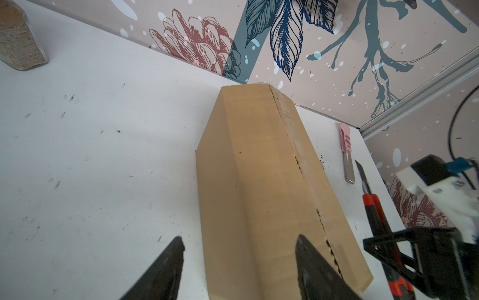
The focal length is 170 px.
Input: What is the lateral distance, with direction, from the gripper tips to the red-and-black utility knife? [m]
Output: right by 0.225
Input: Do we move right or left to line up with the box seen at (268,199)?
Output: right
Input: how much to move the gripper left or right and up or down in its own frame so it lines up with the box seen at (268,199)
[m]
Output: right by 0.030 and down by 0.027
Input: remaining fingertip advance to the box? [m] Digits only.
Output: 0.061
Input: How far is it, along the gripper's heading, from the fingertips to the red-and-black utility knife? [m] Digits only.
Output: 0.060
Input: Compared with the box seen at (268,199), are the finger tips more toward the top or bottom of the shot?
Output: bottom
